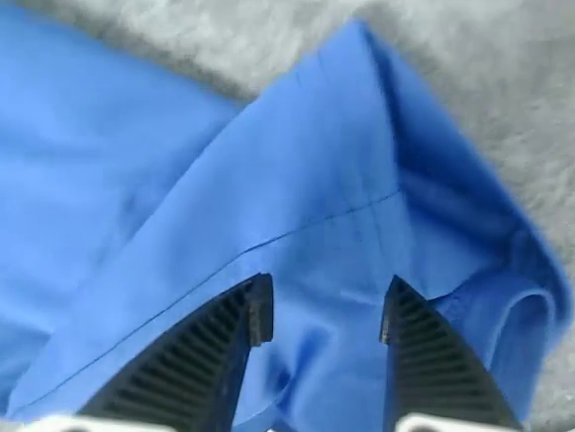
In this image, is the spot at (x=230, y=366) over 52 mm away from the camera? Answer yes or no. -> Yes
Checking: how far is the spot at (x=479, y=371) from my camera right now? Report lengths in mm. -> About 90 mm
I want to know how far the spot at (x=470, y=397) is from the camera. Report lengths in mm. -> About 84 mm
Which is the more distant of the spot at (x=471, y=418) and the spot at (x=404, y=29)? -> The spot at (x=404, y=29)
Tell me if the spot at (x=202, y=65) is nearer to the camera than 80 mm. Answer yes or no. -> No
Give me the direct distance from the spot at (x=470, y=397) to the spot at (x=471, y=418). Report lengths in mm. -> About 6 mm
What's the depth to the spot at (x=561, y=156)? Report lengths in mm. -> About 145 mm
